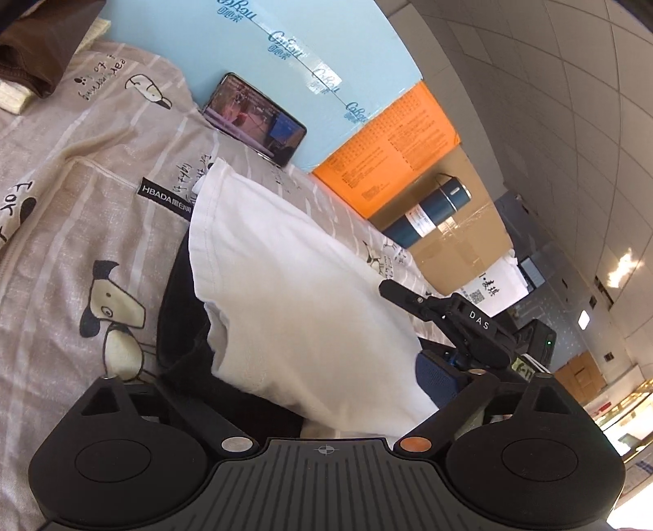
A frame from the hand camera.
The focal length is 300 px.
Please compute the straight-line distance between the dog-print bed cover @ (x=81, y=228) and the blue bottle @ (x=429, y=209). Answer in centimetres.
Close to 60.6 cm.
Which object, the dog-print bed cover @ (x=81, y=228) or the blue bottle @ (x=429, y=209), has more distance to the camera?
It would be the blue bottle.
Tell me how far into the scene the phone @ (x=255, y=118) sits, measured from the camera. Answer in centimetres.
Maybe 35.9 cm.
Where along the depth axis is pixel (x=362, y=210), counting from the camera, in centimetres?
Looks like 64.9 cm.
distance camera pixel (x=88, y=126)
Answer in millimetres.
About 142 mm from the camera.
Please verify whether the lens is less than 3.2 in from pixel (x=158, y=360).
no
